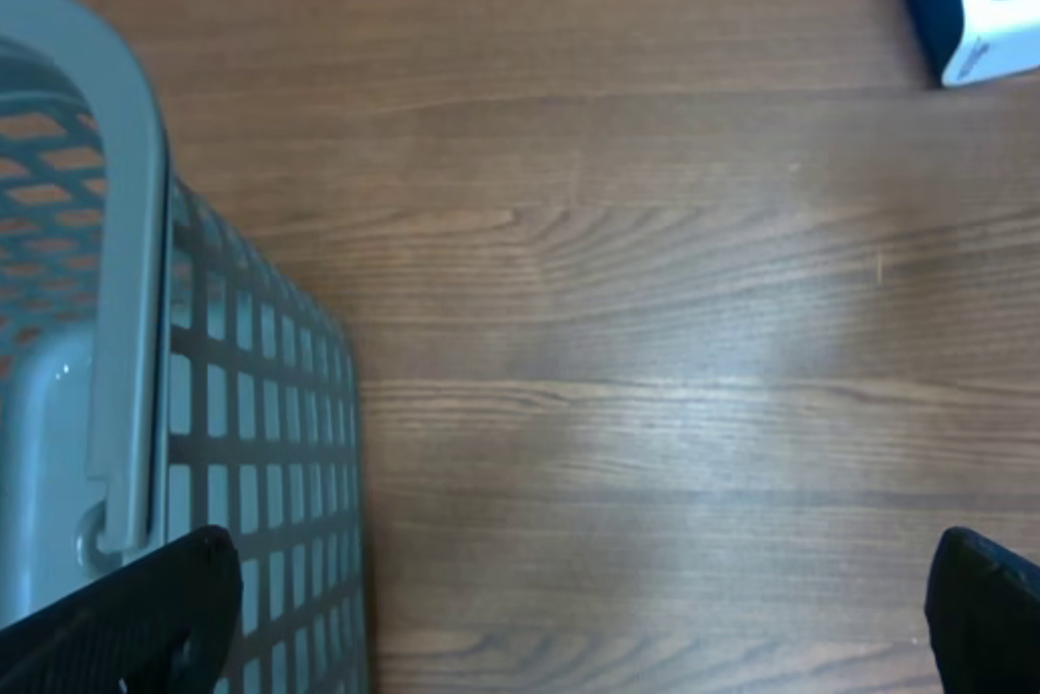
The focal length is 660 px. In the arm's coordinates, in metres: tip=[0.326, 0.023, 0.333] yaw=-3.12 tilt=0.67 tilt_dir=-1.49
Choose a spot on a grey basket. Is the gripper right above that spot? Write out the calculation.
Grey basket: pixel (142, 412)
Spot straight below the gripper: (594, 494)
Offset right in the picture ≈ -0.111 m
Offset up in the picture ≈ 0.026 m
Picture right, in the arm's axes = (cos(yaw), sin(yaw)) = (cos(-3.12), sin(-3.12)) = (-1.000, -0.022)
Picture up, in the arm's axes = (-sin(yaw), cos(yaw)) = (0.022, -1.000)
Move = offset right · picture right + offset up · picture up = -0.111 · (-1.000, -0.022) + 0.026 · (0.022, -1.000) = (0.112, -0.024) m
New position = tip + move = (0.326, 0.023) + (0.112, -0.024) = (0.438, -0.001) m
Length of the move = √(0.112² + (-0.024)²) = 0.115 m
Lined up (within 0.02 m)? 0.115 ≥ 0.02, so no
